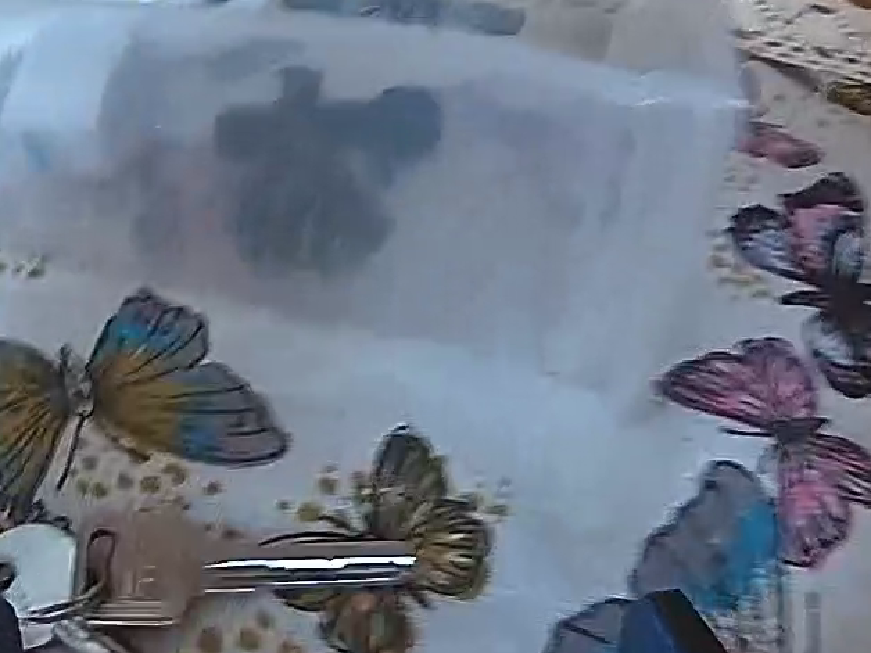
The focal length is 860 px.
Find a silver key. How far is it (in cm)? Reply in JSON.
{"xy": [157, 566], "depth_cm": 15.0}
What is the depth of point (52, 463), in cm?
16.4
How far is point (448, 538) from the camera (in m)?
0.152
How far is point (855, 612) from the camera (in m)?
0.135
